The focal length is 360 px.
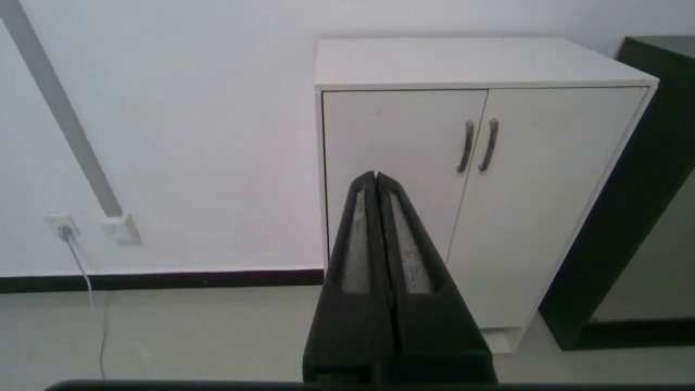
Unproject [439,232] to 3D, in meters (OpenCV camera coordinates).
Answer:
(0.179, 0.063, 0.676)

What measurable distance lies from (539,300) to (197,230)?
2.992 ft

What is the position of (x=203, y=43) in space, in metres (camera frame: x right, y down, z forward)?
(-0.285, -0.314, 0.710)

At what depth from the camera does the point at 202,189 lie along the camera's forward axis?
36.46 inches

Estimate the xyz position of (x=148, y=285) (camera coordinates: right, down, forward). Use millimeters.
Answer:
(-633, 274, 1131)

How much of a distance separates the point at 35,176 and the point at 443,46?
1.01 metres

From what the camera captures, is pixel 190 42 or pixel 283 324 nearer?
pixel 190 42

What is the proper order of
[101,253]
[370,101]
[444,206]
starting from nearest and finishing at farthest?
[370,101] < [444,206] < [101,253]

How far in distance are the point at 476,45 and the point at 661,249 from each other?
1.909 ft

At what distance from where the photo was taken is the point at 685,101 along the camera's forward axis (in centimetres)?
61.4

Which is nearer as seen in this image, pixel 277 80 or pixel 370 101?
pixel 370 101

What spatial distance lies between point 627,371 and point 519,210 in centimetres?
70.9

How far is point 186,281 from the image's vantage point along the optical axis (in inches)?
44.41

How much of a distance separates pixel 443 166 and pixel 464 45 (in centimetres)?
25.8

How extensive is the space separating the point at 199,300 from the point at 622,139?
3.754ft

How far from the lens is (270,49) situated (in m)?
0.72

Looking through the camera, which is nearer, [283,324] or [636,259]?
[636,259]

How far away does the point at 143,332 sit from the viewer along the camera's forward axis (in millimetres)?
1038

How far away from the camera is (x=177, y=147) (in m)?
0.85

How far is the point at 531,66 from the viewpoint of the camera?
55.5 centimetres

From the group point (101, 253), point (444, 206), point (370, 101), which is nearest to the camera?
point (370, 101)

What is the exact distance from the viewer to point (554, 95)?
0.52m

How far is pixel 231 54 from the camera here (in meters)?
0.72
